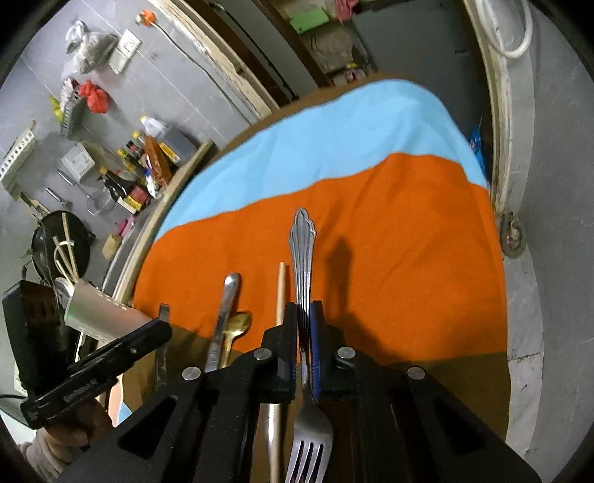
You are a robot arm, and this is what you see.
pixel x=338, y=149 depth value (cm): 20
distance camera to pixel x=245, y=194 (cm): 26
d(pixel x=186, y=128, pixel x=338, y=149) (cm): 71
